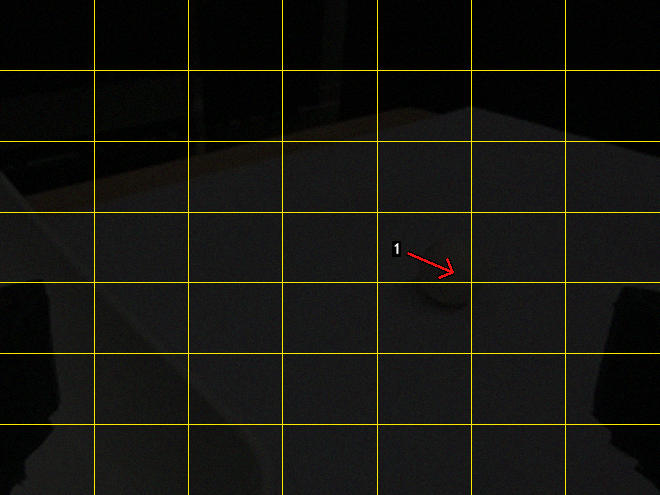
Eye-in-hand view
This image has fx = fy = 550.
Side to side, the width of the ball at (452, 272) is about 0.040 m.
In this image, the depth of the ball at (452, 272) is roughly 0.323 m.
